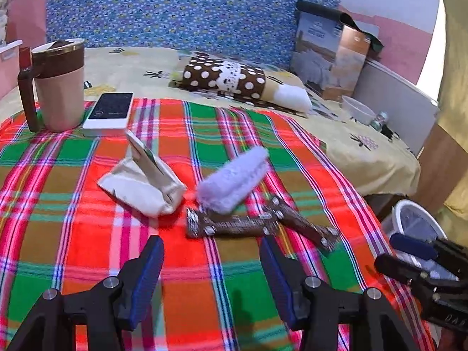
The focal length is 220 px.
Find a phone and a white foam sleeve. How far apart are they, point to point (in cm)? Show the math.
Phone: pixel (110, 113), depth: about 31.2 cm
White foam sleeve: pixel (233, 179), depth: about 22.0 cm
Difference in the image plane: about 21.4 cm
Depth difference = 31.2 - 22.0 = 9.2 cm
Straight-line distance = sqrt(difference in the image plane^2 + depth difference^2) = sqrt(21.4^2 + 9.2^2) = 23.3 cm
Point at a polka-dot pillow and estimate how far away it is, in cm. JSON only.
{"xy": [226, 79], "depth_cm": 67.3}
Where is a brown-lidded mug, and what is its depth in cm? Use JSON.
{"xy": [58, 86], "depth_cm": 22.7}
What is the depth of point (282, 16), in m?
1.079
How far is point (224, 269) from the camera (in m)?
0.177
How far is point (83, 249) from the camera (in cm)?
15.8
